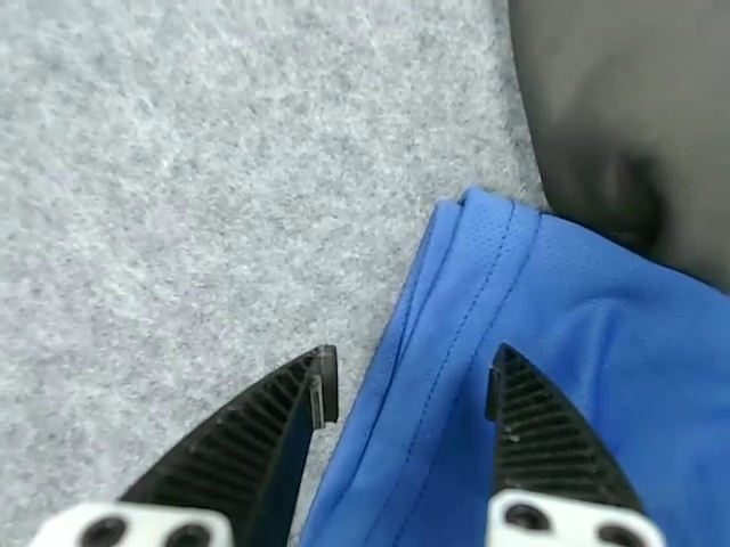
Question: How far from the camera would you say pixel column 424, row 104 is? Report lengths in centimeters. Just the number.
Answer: 13.4

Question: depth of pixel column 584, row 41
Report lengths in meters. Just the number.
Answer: 0.116

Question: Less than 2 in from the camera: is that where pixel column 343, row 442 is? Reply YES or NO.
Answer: NO

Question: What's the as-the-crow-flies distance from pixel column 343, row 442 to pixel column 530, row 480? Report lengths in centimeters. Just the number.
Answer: 6.2

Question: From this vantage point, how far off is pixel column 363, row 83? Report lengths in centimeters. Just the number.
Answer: 13.3

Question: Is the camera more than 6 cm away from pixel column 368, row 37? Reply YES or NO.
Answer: YES

